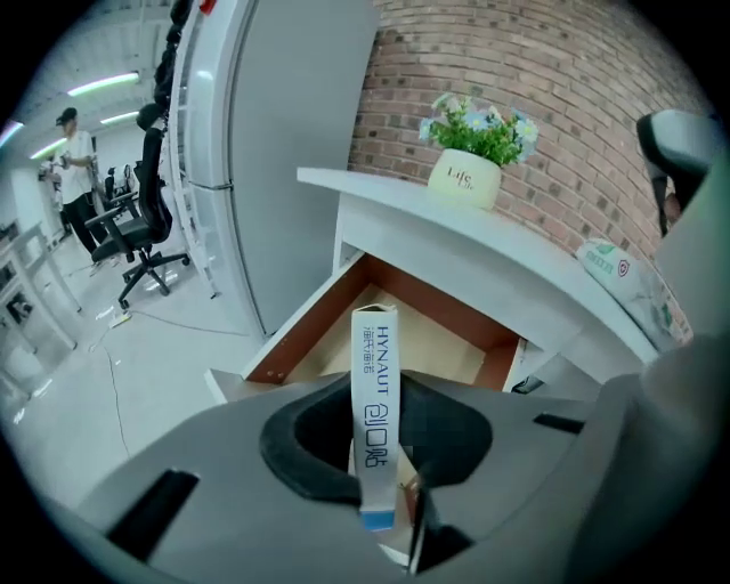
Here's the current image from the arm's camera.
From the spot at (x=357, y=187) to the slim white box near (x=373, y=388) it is 0.147 metres.
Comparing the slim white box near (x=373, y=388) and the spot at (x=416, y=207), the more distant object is the spot at (x=416, y=207).
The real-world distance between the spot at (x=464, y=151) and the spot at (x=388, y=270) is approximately 0.243 metres.
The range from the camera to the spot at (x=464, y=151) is 0.208 metres.
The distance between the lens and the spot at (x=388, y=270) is 0.307 metres.
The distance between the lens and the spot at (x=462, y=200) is 0.236 metres.
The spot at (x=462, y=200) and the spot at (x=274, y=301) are 0.731 metres apart.
